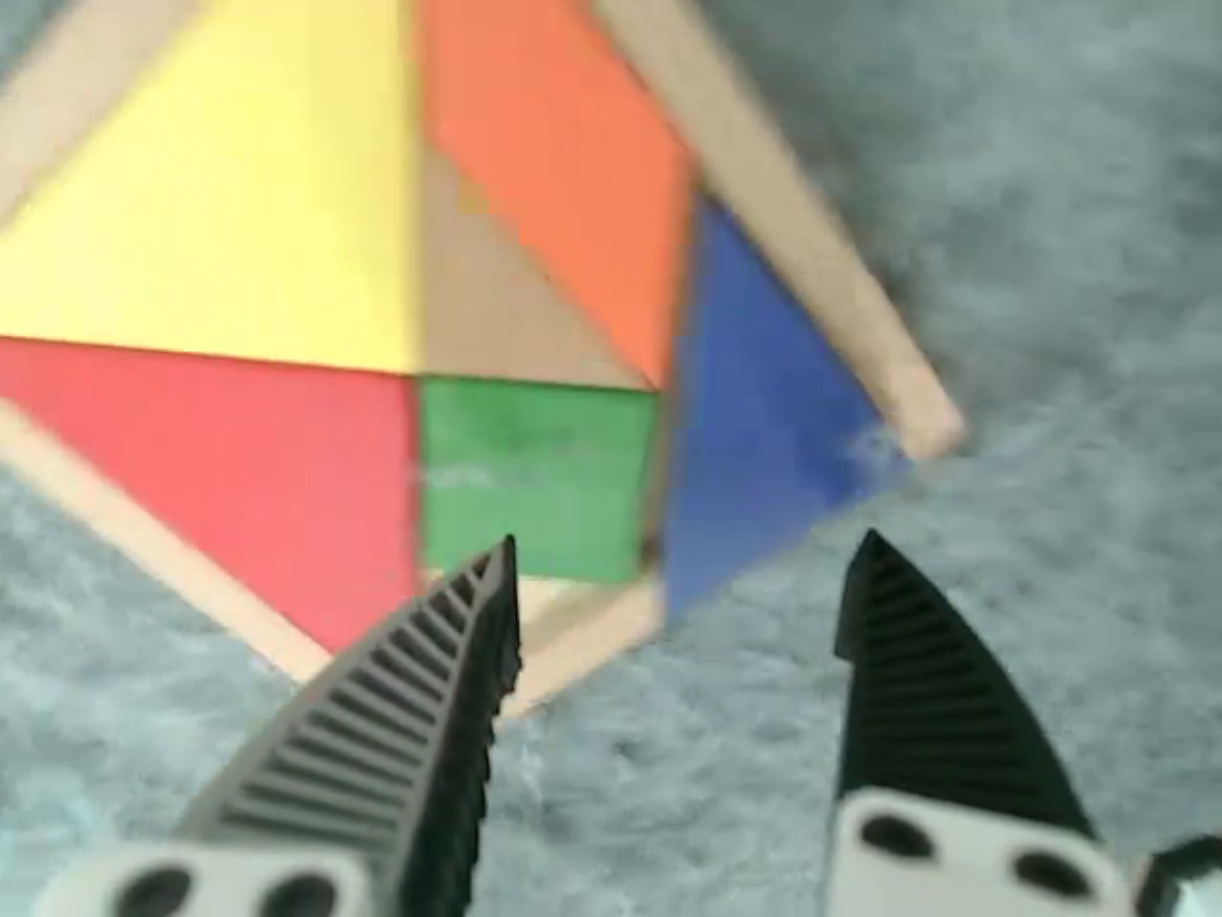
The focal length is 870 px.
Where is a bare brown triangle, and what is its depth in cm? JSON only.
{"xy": [506, 287], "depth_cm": 11.6}
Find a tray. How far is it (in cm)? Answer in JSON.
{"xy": [802, 230], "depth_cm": 11.0}
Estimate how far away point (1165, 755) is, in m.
0.170
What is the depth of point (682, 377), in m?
0.123
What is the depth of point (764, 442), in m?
0.129
